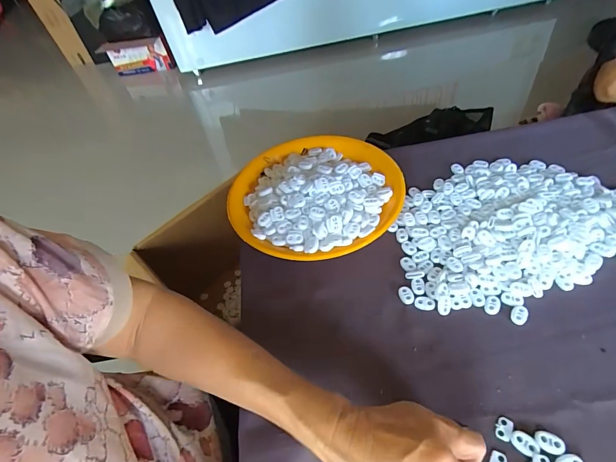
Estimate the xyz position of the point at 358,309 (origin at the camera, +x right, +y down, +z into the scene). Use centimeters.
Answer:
(5.9, 9.1, 40.7)

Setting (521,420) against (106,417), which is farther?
(521,420)

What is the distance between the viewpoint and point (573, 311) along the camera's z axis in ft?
1.218

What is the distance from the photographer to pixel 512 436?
303mm

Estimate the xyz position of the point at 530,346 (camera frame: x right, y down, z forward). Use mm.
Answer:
(229, 119, 353)

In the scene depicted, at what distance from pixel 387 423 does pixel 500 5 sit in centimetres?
284.0

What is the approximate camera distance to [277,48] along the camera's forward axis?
86.05 inches

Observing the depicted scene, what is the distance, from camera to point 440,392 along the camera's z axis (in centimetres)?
33.9

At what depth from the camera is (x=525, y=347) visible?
0.354 m

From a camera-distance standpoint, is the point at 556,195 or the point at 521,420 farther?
the point at 556,195

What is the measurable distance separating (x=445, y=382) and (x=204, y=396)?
0.260 meters

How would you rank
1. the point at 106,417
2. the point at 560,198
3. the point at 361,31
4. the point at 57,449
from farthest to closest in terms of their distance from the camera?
the point at 361,31 → the point at 560,198 → the point at 106,417 → the point at 57,449

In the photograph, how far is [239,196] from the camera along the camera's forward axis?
0.524m

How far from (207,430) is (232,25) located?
2.316 metres

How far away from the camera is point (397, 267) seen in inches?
17.13

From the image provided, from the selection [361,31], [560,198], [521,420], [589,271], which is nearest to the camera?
[521,420]

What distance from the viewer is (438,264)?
1.406 feet

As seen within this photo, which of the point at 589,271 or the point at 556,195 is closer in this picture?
the point at 589,271

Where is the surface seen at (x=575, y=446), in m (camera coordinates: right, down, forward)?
(0.228, 0.183, 0.291)

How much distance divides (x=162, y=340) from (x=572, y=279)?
436mm

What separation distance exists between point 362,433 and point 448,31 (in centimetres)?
278.3

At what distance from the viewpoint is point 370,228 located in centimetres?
43.6

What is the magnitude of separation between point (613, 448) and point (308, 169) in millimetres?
439
